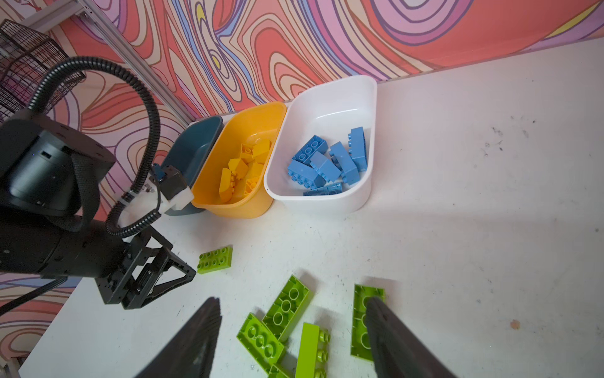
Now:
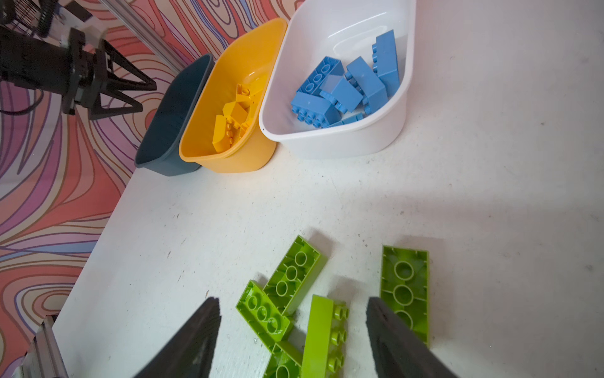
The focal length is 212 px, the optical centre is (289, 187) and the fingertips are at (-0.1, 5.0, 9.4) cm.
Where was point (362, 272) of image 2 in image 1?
[340, 305]
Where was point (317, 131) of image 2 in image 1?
[309, 196]
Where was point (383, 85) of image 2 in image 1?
[355, 166]
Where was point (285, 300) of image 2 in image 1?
[280, 328]
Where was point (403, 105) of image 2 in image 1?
[369, 182]
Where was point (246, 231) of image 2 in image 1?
[245, 270]
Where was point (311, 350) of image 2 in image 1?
[301, 366]
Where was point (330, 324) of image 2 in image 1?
[317, 345]
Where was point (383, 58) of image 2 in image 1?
[356, 145]
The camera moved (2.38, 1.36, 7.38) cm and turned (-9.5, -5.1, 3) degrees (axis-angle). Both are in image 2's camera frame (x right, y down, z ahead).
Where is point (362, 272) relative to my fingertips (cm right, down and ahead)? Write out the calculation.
In image 1: (340, 305)
Lens distortion: small, but non-square pixels can throw off triangulation
Depth ≈ 19.2 cm
Right of the camera ≈ 6.6 cm
Down from the camera ≈ 7.2 cm
Offset = (right, down, depth) - fingertips = (6.6, 7.2, 19.2) - (-0.1, 5.0, 9.4) = (6.7, 2.2, 9.8) cm
Would closing now pinch that exact spot? no
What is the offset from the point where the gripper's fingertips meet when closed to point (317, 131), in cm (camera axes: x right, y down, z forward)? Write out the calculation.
In image 1: (309, 196)
Lens distortion: small, but non-square pixels can throw off triangulation
Depth ≈ 19.8 cm
Right of the camera ≈ 2.6 cm
Down from the camera ≈ -5.0 cm
Offset = (right, down, depth) - fingertips = (2.6, -5.0, 19.8) - (-0.1, 5.0, 9.4) = (2.7, -10.0, 10.4) cm
Would closing now pinch that exact spot? no
